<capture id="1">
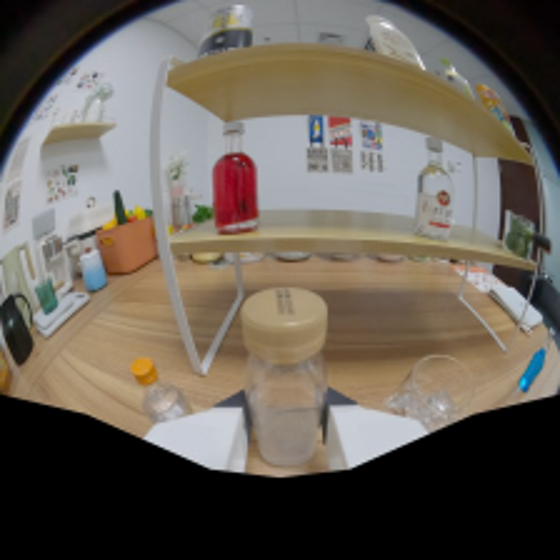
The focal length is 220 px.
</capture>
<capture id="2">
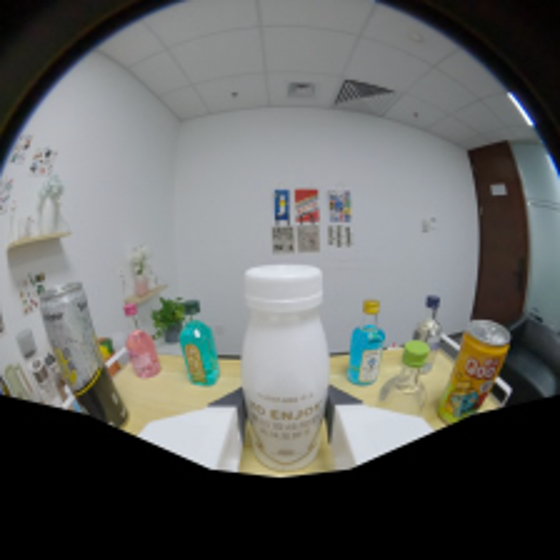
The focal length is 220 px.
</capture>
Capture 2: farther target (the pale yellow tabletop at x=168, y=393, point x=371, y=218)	point x=371, y=218
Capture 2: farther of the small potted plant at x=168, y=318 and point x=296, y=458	small potted plant at x=168, y=318
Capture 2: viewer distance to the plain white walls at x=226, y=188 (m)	1.800
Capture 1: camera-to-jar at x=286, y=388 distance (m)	0.086
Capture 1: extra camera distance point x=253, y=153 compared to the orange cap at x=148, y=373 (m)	1.609
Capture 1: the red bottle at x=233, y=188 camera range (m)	0.158
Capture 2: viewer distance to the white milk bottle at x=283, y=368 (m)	0.098
